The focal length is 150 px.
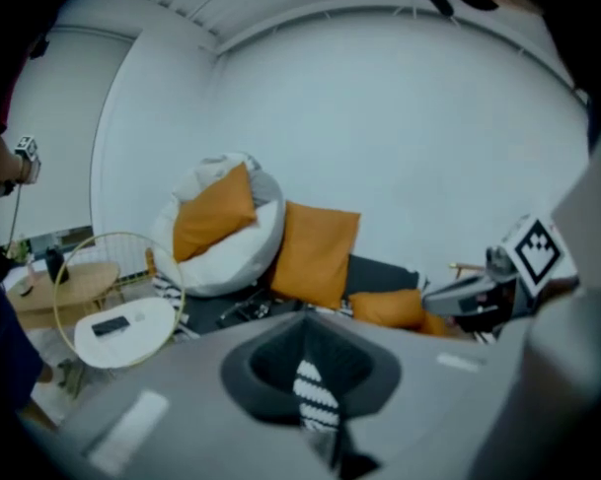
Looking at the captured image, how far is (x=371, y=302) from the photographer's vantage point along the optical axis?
627 millimetres

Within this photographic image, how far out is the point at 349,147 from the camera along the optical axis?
715 mm

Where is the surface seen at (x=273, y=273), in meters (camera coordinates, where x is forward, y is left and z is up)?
(0.759, 0.139, -0.175)

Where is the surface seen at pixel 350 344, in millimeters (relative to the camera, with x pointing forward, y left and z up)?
(64, -25, -53)

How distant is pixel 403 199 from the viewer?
0.664 metres

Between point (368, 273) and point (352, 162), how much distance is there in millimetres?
615

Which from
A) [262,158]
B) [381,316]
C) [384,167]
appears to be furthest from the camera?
[262,158]

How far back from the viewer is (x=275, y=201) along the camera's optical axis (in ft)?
2.192

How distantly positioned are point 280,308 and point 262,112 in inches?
50.16

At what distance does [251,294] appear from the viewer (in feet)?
2.288

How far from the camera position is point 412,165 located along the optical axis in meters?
0.609

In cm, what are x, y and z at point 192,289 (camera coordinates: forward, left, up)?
(59.6, 50.5, -23.1)

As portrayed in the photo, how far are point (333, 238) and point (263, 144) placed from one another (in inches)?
31.53

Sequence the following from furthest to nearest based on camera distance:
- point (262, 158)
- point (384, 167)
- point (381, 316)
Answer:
1. point (262, 158)
2. point (384, 167)
3. point (381, 316)

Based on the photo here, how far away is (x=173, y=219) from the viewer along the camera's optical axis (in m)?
0.716

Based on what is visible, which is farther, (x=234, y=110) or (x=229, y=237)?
(x=234, y=110)

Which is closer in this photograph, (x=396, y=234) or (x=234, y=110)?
(x=396, y=234)

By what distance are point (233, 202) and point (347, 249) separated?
561mm

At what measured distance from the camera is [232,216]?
0.562 meters

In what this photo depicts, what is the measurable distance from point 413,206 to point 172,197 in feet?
4.642

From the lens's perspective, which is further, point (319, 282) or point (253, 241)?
point (319, 282)

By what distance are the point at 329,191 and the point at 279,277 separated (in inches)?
21.08

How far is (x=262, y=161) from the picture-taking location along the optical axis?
93.3 centimetres
